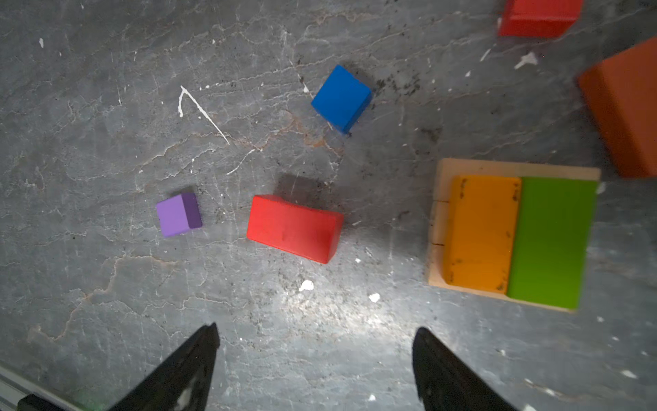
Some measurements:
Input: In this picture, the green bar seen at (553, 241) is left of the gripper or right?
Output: right
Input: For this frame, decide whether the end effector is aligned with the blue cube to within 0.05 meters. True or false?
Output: false
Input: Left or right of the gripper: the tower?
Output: right
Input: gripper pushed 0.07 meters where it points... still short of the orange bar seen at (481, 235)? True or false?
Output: false
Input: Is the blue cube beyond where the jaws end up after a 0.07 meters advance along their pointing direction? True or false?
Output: true
